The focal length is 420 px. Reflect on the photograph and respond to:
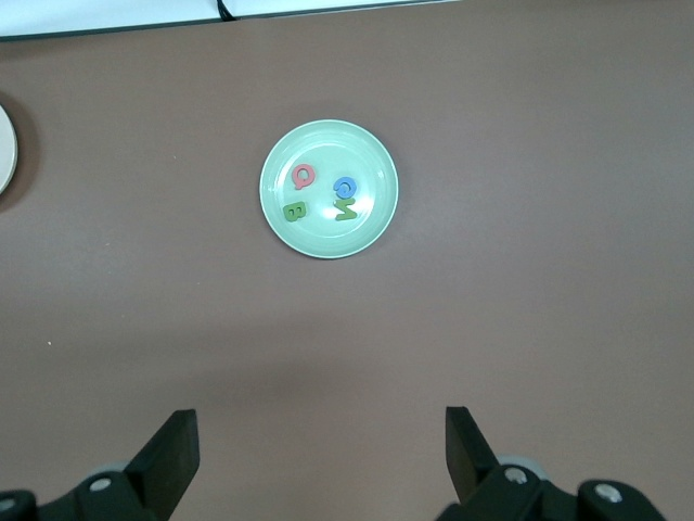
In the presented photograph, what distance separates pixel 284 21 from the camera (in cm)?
62.0

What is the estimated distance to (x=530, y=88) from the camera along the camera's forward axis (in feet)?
2.04

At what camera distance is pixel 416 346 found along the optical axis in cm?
62.2

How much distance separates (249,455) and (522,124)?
63.9 centimetres

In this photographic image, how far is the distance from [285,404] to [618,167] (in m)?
0.61

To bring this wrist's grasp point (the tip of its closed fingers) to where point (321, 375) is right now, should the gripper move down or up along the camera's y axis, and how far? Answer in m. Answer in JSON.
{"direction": "down", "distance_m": 0.107}

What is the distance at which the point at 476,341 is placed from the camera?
2.043ft

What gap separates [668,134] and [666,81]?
0.08 metres

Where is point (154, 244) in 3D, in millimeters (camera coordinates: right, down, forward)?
(-290, -26, 621)

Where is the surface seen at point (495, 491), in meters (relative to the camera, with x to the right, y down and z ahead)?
(0.034, 0.054, 0.099)

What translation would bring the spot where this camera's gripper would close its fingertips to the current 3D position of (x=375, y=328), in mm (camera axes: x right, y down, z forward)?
(49, 38, 459)

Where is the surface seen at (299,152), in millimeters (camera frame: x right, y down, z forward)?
(-73, -160, 613)

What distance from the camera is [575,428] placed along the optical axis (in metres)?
0.62

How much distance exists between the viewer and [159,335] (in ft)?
2.04

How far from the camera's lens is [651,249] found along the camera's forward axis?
2.044ft

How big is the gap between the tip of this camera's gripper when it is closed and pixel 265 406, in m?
0.50

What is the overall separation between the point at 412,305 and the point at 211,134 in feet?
1.28

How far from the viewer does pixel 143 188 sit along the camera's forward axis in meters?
0.62

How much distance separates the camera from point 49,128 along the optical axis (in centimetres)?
61.9

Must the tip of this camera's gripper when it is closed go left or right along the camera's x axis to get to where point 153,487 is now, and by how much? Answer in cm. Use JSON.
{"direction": "left", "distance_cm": 4.4}

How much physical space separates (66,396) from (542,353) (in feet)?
2.35

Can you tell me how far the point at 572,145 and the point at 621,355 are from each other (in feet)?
1.06
